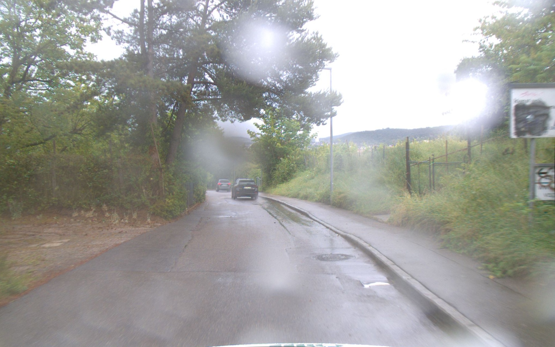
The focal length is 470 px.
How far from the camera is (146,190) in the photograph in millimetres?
15116

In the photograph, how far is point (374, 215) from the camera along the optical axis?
1582 centimetres

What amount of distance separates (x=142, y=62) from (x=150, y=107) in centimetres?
147

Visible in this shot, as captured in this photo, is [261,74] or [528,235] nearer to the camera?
[528,235]

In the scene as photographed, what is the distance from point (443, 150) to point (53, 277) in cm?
1615

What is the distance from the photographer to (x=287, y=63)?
15.6 meters

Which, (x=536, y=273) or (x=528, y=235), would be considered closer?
(x=536, y=273)

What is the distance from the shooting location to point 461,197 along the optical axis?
9.55 m

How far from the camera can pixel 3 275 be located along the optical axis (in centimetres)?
574

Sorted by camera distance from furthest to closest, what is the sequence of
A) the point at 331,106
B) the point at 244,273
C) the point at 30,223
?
the point at 331,106 → the point at 30,223 → the point at 244,273

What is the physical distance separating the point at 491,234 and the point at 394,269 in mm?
1541

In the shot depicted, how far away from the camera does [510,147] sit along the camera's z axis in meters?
11.7

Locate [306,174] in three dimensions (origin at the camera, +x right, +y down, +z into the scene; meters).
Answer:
(2.02, 0.32, 38.22)

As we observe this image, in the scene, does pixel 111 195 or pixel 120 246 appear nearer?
pixel 120 246

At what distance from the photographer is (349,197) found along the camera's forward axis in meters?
19.0

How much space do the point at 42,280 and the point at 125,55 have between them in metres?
11.3

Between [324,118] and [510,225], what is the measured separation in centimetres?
1131

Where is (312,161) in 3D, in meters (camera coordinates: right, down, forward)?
(2.56, -0.71, 39.69)

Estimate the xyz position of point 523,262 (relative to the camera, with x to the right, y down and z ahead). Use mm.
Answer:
(3123, 1135, 6040)

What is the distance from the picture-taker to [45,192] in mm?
14882

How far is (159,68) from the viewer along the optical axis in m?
17.7

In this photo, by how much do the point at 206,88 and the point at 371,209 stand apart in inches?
289

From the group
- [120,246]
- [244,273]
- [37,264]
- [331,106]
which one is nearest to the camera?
[244,273]
